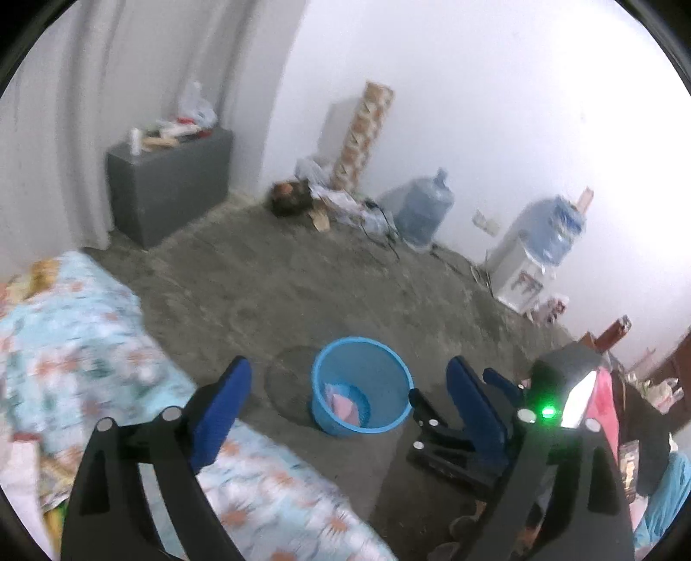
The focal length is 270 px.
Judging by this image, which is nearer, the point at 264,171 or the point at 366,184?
the point at 264,171

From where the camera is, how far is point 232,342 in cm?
76.9

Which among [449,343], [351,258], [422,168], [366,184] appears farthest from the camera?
[366,184]

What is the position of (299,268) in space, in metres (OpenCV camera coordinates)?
(-0.193, -0.087, 1.085)

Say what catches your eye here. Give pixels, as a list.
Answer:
- floral bedding (82, 327)

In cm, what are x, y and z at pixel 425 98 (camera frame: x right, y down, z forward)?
(43.7, -105.2, 113.8)

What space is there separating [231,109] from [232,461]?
1.47 metres

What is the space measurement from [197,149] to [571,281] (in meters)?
2.21

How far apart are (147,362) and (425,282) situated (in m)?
1.25

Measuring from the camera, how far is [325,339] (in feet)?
2.92

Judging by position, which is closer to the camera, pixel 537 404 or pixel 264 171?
pixel 537 404

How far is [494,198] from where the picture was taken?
4.367ft

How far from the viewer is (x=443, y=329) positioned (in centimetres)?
110.5

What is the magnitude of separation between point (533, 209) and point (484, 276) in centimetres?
55.2

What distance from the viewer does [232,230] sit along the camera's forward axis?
1124 mm

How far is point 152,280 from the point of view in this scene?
0.80m

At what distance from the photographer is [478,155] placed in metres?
1.22

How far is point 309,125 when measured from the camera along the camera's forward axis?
1331 millimetres
